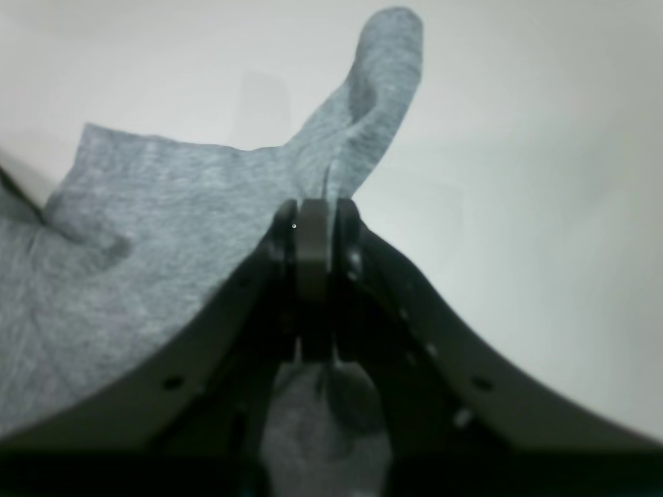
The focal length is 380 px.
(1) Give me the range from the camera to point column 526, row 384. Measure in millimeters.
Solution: I'd say 55 mm.
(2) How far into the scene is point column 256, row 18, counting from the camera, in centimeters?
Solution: It's 18.0 cm away.
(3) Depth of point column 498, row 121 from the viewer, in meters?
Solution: Close to 0.177 m.
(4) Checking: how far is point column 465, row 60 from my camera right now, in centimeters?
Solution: Close to 18.0 cm.
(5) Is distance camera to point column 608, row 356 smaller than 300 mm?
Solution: yes
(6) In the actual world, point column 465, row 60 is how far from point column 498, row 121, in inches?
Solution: That's roughly 1.3 in.
